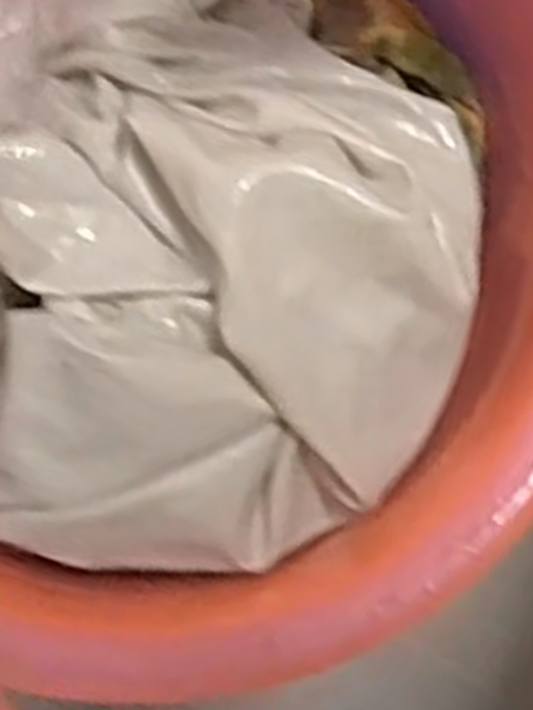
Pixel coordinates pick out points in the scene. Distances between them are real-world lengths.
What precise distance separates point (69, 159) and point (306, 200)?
0.095m

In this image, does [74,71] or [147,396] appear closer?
[147,396]

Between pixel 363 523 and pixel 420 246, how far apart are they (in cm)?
10.8

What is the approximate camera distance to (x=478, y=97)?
52.7cm

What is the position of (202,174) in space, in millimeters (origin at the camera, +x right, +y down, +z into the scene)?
(-22, -62, 446)

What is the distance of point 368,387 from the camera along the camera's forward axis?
1.558ft

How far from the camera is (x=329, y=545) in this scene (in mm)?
496

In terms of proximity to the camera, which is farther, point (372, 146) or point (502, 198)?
point (502, 198)

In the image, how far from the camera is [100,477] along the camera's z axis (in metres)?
0.457

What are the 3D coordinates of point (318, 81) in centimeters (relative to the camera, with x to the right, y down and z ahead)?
(2.0, -10.4, 49.0)

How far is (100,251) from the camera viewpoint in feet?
1.515

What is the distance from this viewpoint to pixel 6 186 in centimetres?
45.8

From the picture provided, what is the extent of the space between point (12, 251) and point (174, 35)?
0.109 metres

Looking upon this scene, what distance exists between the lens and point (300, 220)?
44.9 centimetres

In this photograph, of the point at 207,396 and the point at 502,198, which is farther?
the point at 502,198

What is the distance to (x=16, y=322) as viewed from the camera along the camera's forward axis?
0.459 metres

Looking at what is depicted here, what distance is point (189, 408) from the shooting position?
0.454m

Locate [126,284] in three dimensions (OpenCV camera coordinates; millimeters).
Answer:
(-50, -25, 461)

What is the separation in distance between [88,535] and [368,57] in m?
0.212

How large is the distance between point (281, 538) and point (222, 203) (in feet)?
0.422

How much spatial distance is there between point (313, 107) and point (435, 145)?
0.052 m
